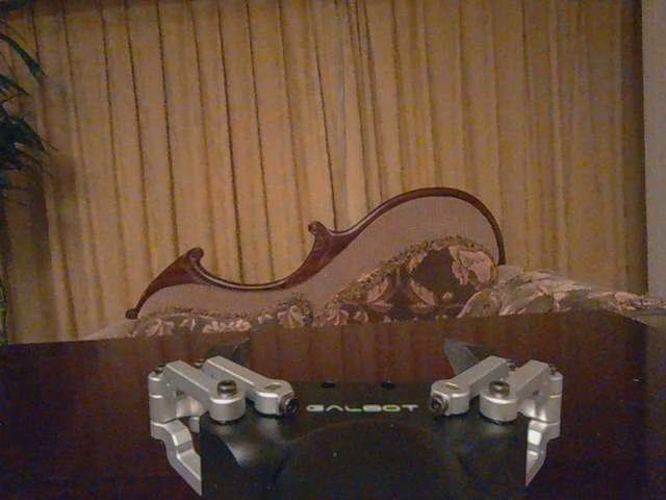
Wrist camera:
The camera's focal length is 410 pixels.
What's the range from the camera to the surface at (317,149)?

227.6 cm

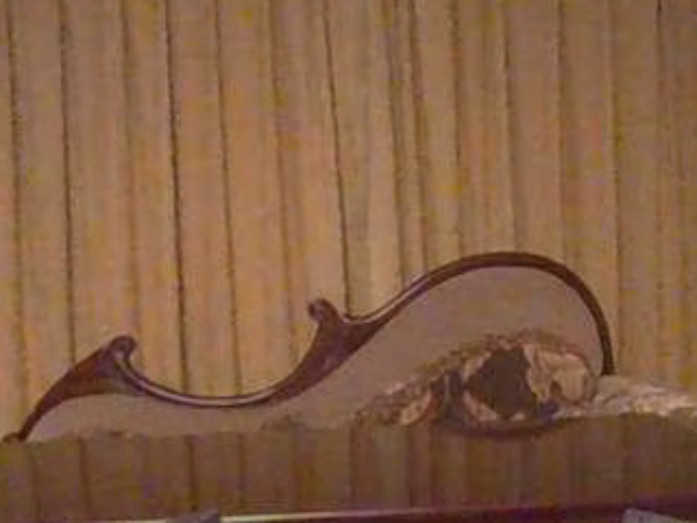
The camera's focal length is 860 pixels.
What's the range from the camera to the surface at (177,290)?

292.5 cm

